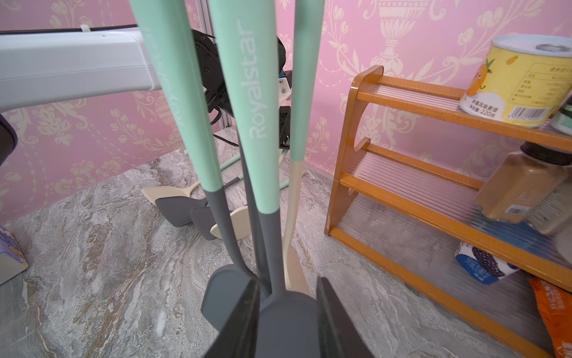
Tell me whether the spatula @ x=243, y=20 sits left of the fingers.
Yep
